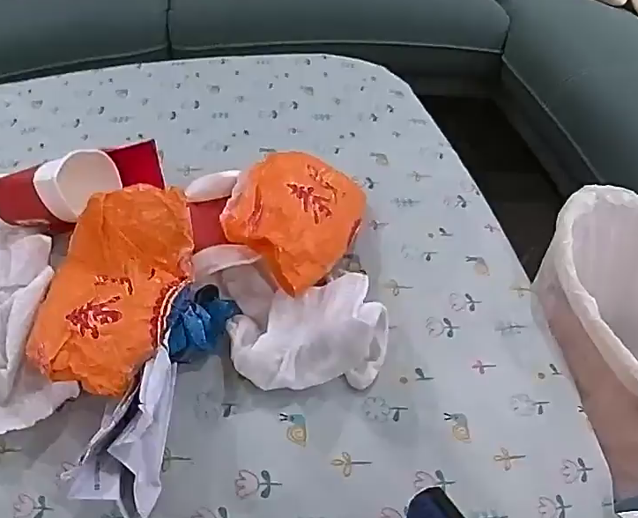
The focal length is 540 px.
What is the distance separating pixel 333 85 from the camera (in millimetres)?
569

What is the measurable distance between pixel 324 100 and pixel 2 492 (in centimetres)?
45.6

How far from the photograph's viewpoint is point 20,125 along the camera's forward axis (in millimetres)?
488

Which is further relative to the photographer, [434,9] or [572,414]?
[434,9]

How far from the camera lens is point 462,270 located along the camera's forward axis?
38.9cm

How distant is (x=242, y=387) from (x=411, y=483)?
0.362 ft

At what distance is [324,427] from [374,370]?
0.046 m

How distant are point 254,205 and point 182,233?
5.4cm

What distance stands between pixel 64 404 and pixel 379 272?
22.4 cm

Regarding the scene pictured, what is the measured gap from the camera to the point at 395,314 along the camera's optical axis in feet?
1.158

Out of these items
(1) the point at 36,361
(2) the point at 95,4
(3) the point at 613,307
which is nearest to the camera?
(1) the point at 36,361

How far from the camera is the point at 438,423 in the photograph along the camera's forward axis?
0.300 metres

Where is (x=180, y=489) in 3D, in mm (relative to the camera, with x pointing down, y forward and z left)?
(118, 254, 68)

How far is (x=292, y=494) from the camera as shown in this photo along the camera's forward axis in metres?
0.260

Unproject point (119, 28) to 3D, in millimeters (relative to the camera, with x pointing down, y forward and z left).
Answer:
(-439, 895, 340)

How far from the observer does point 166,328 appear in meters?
0.271

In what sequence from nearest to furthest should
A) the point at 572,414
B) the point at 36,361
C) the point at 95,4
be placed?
the point at 36,361, the point at 572,414, the point at 95,4

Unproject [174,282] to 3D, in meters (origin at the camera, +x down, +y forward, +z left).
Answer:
(0.012, 0.287, 0.078)

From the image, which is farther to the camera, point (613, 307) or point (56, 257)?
point (613, 307)

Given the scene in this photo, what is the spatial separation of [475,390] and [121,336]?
210 mm

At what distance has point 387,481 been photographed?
27.1 centimetres

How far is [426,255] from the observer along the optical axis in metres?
0.396

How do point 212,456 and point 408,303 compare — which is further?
point 408,303
